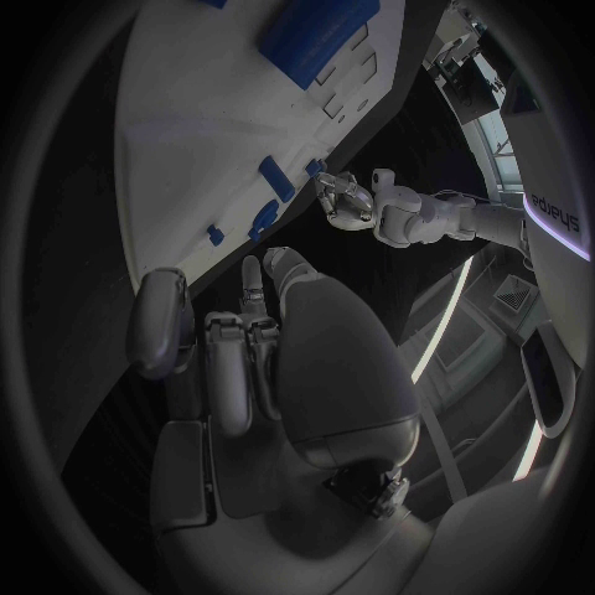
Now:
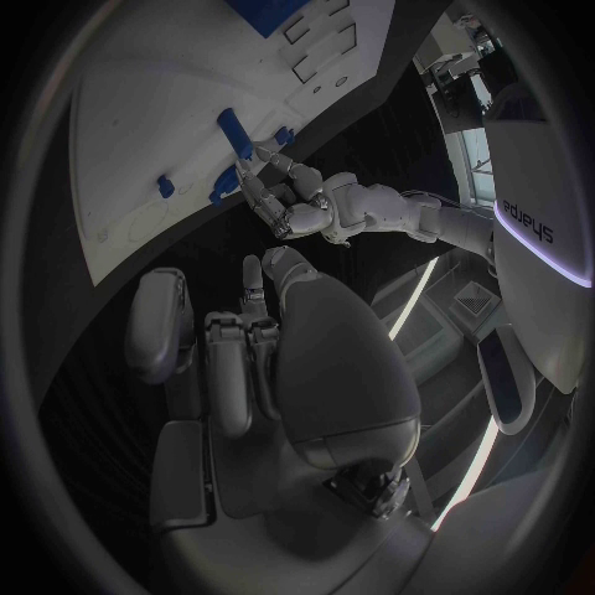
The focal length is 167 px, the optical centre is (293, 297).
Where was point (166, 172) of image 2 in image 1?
[215, 221]
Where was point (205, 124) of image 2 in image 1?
[248, 174]
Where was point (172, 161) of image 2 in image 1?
[220, 210]
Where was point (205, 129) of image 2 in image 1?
[248, 178]
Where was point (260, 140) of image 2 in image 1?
[294, 176]
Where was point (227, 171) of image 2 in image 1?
[265, 208]
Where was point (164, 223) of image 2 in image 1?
[209, 263]
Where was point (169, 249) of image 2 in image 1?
[212, 285]
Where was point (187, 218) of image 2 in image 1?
[229, 255]
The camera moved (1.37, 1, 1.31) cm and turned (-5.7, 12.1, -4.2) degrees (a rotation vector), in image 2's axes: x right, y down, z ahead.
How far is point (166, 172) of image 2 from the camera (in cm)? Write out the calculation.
In image 1: (215, 221)
Lens distortion: too large to triangulate
Estimated depth ~ 10.6 cm
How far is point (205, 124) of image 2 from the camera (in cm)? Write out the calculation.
In image 1: (248, 174)
Lens distortion: too large to triangulate
Estimated depth ~ 9.7 cm
